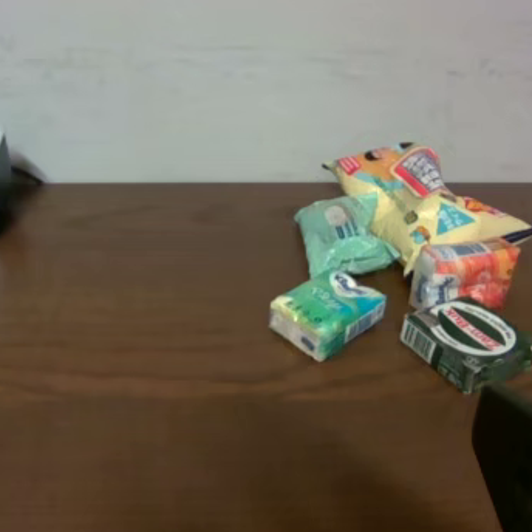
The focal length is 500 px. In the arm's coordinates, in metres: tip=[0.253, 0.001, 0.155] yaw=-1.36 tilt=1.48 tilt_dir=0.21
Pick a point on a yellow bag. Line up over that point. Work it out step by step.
Yellow bag: pixel (422, 215)
Where the gripper would land: below the picture
Offset right in the picture ≈ 0.188 m
Offset up in the picture ≈ 0.332 m
Picture right, in the arm's axes = (cos(yaw), sin(yaw)) = (cos(-1.36), sin(-1.36)) = (0.209, -0.978)
Picture up, in the arm's axes = (-sin(yaw), cos(yaw)) = (0.978, 0.209)
Move = offset right × picture right + offset up × picture up = 0.188 × (0.209, -0.978) + 0.332 × (0.978, 0.209) = (0.364, -0.114) m
Goal = tip + move = (0.253, 0.001) + (0.364, -0.114) = (0.617, -0.113) m
Length of the move = √(0.364² + (-0.114)²) = 0.381 m
Lined up before moving (within 0.02 m)? 0.381 ≥ 0.02, so no
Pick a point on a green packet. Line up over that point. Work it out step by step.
Green packet: pixel (330, 308)
Where the gripper would land: below the picture
Offset right in the picture ≈ 0.088 m
Offset up in the picture ≈ 0.226 m
Picture right, in the arm's axes = (cos(yaw), sin(yaw)) = (cos(-1.36), sin(-1.36)) = (0.209, -0.978)
Picture up, in the arm's axes = (-sin(yaw), cos(yaw)) = (0.978, 0.209)
Move = offset right × picture right + offset up × picture up = 0.088 × (0.209, -0.978) + 0.226 × (0.978, 0.209) = (0.239, -0.039) m
Goal = tip + move = (0.253, 0.001) + (0.239, -0.039) = (0.492, -0.038) m
Length of the move = √(0.239² + (-0.039)²) = 0.242 m
Lined up before moving (within 0.02 m)? 0.242 ≥ 0.02, so no
